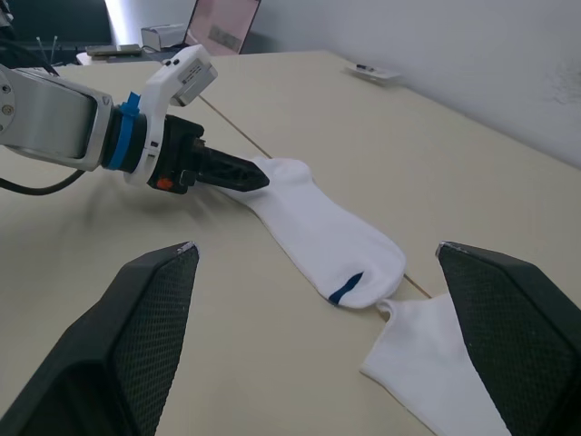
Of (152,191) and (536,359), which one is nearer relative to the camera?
(536,359)

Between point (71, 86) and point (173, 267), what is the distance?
22.9 cm

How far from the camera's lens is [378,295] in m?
0.267

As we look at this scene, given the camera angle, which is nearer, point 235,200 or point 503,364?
point 503,364

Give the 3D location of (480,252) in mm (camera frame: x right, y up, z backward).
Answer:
(46, -9, -85)

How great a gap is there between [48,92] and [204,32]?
1002 mm

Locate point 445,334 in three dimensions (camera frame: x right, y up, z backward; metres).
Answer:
(0.107, -0.082, -0.245)

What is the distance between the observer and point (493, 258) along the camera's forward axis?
8.0 cm

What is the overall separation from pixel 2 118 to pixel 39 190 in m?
0.076

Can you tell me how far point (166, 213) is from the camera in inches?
12.29

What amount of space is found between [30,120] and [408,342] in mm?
292

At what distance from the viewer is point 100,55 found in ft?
3.160

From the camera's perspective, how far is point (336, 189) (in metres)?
0.380

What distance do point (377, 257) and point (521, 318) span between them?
237mm

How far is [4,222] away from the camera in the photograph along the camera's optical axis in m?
0.277

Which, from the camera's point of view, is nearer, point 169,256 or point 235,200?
point 169,256

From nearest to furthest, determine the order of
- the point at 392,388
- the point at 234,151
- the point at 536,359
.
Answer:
the point at 536,359 < the point at 392,388 < the point at 234,151

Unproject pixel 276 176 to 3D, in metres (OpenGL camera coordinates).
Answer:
(-0.015, 0.043, -0.384)

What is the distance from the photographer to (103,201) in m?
0.313

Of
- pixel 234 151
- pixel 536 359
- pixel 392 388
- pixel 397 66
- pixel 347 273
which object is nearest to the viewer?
pixel 536 359

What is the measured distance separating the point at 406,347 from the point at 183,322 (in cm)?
19.0

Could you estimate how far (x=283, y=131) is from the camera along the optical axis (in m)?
0.476

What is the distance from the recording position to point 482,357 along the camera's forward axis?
3.15 inches
